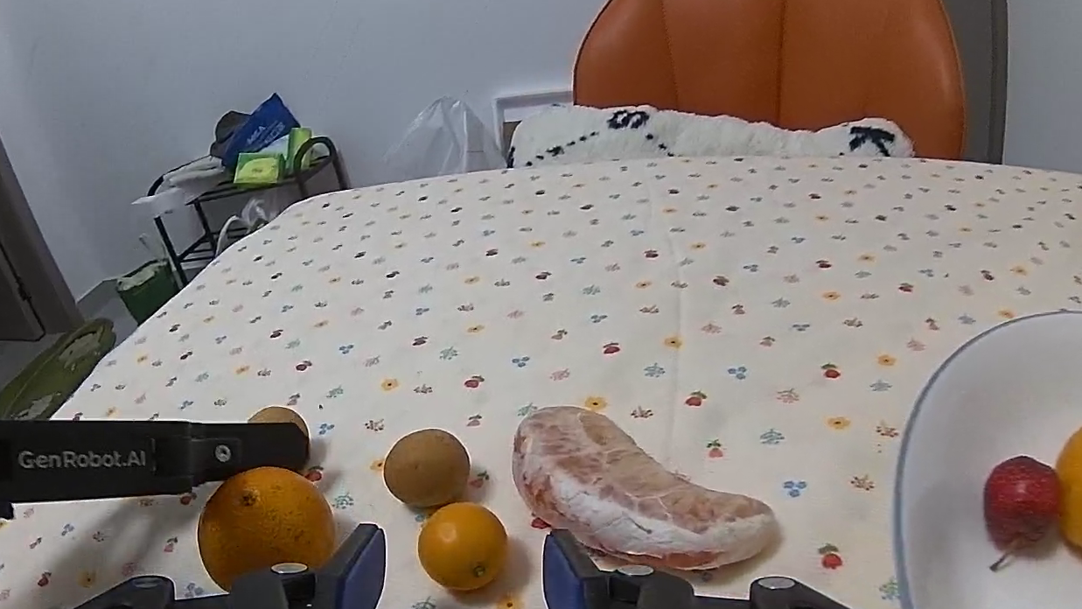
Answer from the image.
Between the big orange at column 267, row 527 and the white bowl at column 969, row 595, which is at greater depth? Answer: big orange
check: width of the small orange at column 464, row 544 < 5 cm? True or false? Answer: true
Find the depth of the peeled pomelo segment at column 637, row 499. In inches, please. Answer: 7
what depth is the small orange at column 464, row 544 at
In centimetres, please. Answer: 17
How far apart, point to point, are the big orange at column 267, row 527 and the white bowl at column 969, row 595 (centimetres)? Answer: 20
